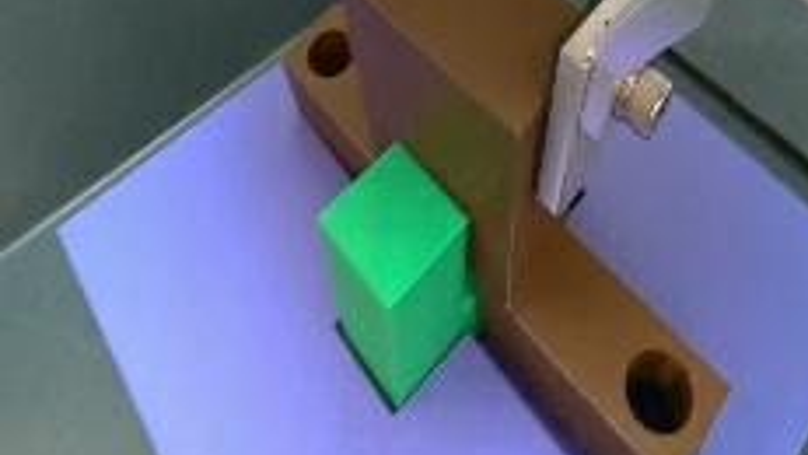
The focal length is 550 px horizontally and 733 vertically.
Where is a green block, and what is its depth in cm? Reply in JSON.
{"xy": [397, 243], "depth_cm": 14.9}
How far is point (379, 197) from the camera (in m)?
0.15
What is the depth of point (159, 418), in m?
0.18
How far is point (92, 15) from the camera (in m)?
0.26
